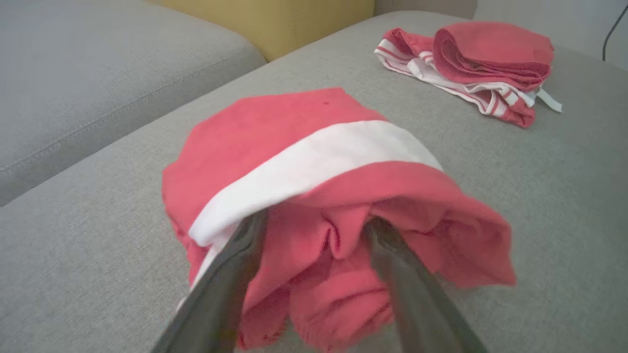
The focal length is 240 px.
### What's the 3D distance pixel <185, 284> to pixel <124, 294> in cm?
4.0 cm

### Estimate the distance that separates pixel <230, 72> and pixel <433, 147>. Give it in cm.
43.0 cm

### I need the actual distance from pixel <201, 226> to pixel <277, 79>, not the on-screen one. Give it in cm.
26.4 cm

### Depth-wise, which is further back, pixel <378, 141> or pixel <433, 147>?
pixel <433, 147>

### Looking at this photo, what's the depth of pixel <230, 72> in cm?
47.7 cm

### Please report the distance between the lens and pixel <124, 294>. Give it in cm.
14.8 cm

### Which of the two, pixel <277, 79> or pixel <185, 284>, is further from the camera?
pixel <277, 79>

